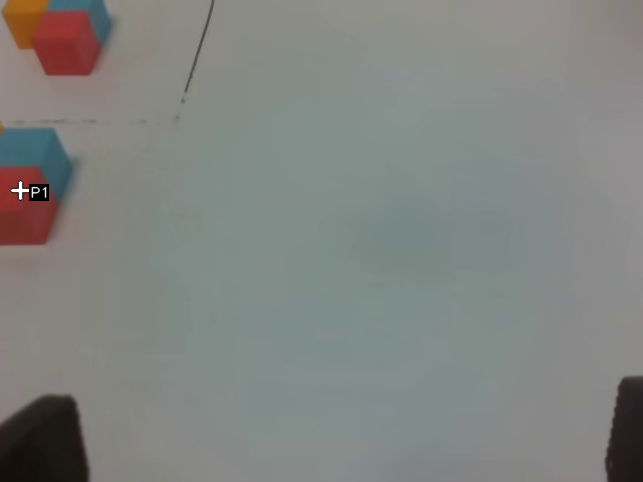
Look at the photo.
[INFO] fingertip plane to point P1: 324 mm
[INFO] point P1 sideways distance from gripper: left 203 mm
